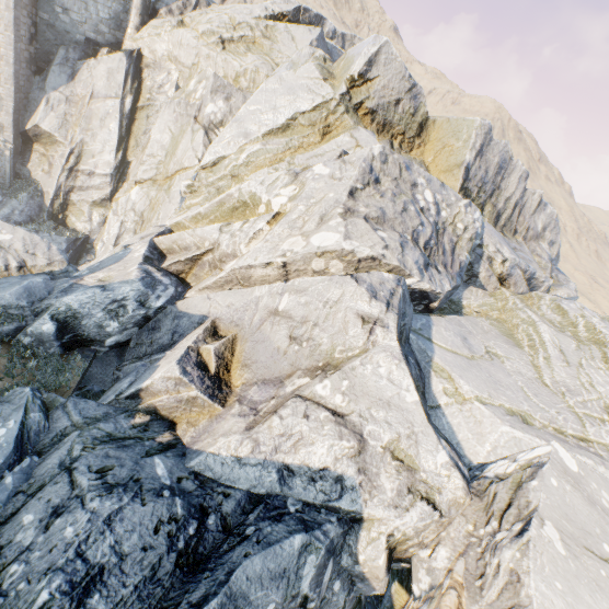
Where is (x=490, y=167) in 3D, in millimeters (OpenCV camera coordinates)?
(9583, -7076, 18824)

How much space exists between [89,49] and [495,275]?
102ft

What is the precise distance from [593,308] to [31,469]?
47.6 metres

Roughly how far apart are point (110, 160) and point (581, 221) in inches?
2644

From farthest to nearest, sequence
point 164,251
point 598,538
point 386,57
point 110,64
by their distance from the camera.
point 110,64 → point 386,57 → point 164,251 → point 598,538

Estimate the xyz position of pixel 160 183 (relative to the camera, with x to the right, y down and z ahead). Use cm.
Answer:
(-838, -697, 2030)

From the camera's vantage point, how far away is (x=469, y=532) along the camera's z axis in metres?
4.58

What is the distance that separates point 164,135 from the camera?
20.9m

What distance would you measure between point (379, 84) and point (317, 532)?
1939 centimetres

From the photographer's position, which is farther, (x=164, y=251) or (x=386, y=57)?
(x=386, y=57)

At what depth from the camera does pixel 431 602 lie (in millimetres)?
4045

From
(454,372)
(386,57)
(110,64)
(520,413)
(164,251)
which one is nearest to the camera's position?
(520,413)

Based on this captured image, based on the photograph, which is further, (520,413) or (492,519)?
(520,413)

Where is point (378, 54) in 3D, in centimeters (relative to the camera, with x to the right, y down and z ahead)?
(348, -1187, 1731)

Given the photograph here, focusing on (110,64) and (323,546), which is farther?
(110,64)

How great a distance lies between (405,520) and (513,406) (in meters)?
4.55

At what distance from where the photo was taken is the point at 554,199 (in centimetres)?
5782

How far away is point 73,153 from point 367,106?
20445 mm

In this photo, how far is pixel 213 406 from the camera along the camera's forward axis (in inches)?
261

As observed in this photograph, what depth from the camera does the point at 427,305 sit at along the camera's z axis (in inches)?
459

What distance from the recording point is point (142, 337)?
963 centimetres

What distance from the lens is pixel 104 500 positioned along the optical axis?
14.6 ft

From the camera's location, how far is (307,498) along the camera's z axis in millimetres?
4986
